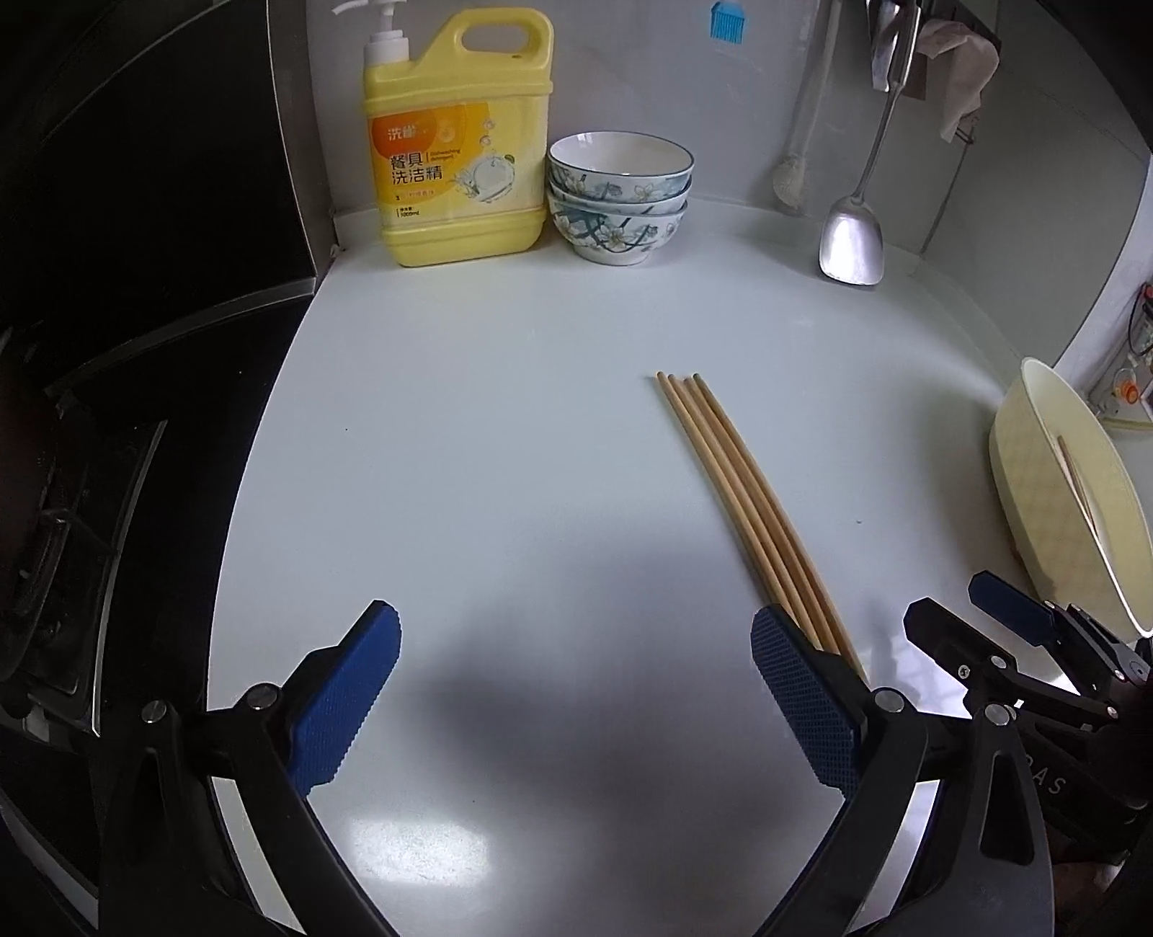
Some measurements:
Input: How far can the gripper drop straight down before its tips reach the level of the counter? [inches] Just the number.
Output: 2.1
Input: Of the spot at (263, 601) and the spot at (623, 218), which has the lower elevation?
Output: spot at (263, 601)
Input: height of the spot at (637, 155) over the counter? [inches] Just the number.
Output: 3.5
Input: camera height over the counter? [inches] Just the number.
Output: 7.2
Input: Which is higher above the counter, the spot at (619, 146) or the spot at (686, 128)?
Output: spot at (686, 128)
